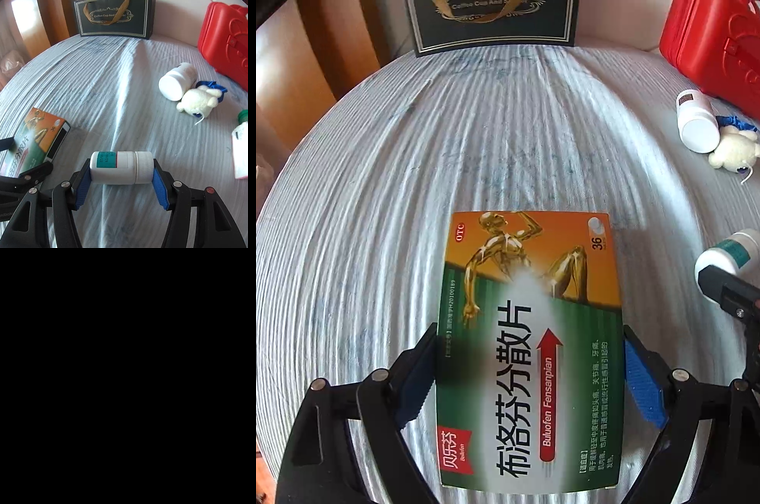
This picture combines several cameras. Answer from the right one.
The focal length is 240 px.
**Estimate how far from the lens the medicine box near (529, 349) is. Measure in centimeters. No need to be exact. Return JSON.**
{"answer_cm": 9}

**The striped cloth near (373, 232) — depth in centimeters? No need to be exact. Return JSON.**
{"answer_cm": 15}

**Give me the depth of the spot at pixel (597, 274). Measure in centimeters. No need to be exact. Return JSON.**
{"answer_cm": 10}

**Depth of the spot at pixel (358, 304) from the viewer in centimeters? No need to be exact. Return JSON.**
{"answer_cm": 13}

**Depth of the spot at pixel (610, 134) from the viewer in centimeters? No need to be exact. Return JSON.**
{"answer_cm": 18}

